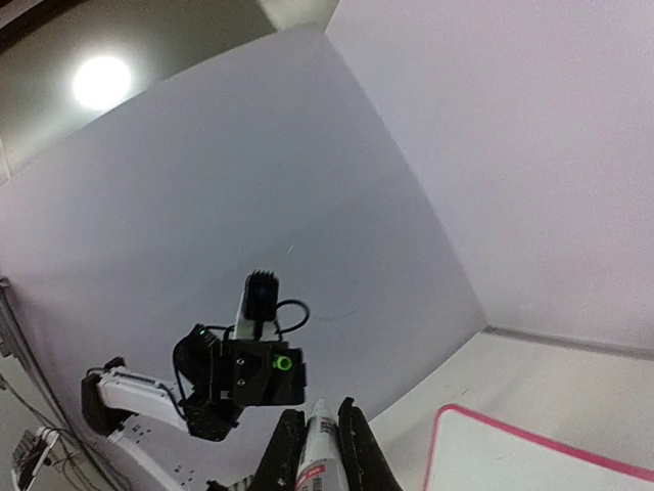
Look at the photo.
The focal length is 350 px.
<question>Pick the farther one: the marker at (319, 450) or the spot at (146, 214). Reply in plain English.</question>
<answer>From the camera's viewpoint, the farther of the marker at (319, 450) and the spot at (146, 214) is the spot at (146, 214).</answer>
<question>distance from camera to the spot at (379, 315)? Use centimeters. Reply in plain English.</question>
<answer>The spot at (379, 315) appears at a camera distance of 82.9cm.</answer>
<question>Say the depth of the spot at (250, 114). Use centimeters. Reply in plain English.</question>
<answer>The spot at (250, 114) is at a depth of 78.6cm.</answer>
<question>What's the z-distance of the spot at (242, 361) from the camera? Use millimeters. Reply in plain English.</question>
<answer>The spot at (242, 361) lies at roughly 331mm from the camera.</answer>
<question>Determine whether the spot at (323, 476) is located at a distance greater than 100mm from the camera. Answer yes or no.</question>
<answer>no</answer>
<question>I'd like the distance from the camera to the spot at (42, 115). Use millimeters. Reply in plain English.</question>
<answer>Along the camera's viewing axis, the spot at (42, 115) is 982mm out.</answer>
